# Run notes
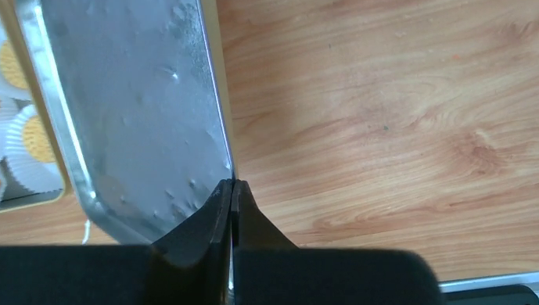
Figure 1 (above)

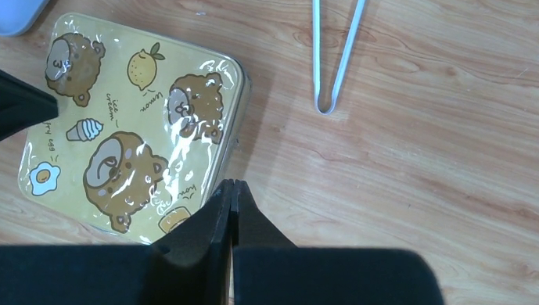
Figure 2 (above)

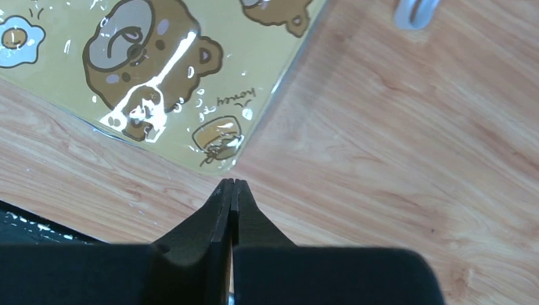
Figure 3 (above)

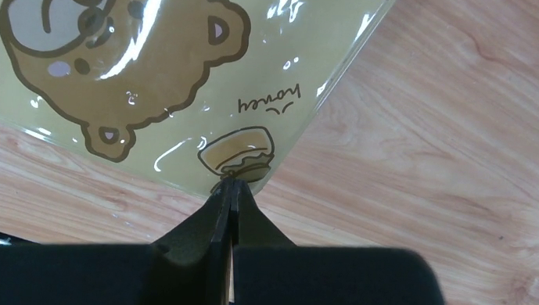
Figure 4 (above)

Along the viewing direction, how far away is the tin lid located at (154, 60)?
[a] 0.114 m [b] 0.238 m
[a] 0.114 m
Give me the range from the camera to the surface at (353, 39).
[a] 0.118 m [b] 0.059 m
[a] 0.118 m
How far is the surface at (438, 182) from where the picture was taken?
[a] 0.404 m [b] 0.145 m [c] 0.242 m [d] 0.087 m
[c] 0.242 m
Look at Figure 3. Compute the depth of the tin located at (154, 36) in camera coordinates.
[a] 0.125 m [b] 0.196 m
[b] 0.196 m
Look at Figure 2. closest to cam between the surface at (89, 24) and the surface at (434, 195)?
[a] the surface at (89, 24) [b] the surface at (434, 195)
[a] the surface at (89, 24)
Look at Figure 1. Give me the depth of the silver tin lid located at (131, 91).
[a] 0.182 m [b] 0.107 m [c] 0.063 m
[a] 0.182 m
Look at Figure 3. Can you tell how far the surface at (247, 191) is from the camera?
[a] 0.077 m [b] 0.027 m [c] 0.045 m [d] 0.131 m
[d] 0.131 m
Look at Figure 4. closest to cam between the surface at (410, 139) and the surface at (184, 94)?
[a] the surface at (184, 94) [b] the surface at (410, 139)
[a] the surface at (184, 94)
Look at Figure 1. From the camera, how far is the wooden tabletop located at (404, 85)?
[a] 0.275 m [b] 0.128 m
[a] 0.275 m
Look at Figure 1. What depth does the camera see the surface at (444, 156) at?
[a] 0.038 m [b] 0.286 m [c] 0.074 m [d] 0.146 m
[b] 0.286 m
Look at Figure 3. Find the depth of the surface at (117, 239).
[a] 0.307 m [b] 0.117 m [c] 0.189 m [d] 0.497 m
[a] 0.307 m
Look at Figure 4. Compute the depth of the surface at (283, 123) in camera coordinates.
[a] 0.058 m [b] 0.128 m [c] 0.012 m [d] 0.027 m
[b] 0.128 m
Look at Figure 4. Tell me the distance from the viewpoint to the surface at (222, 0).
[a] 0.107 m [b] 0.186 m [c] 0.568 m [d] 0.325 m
[a] 0.107 m
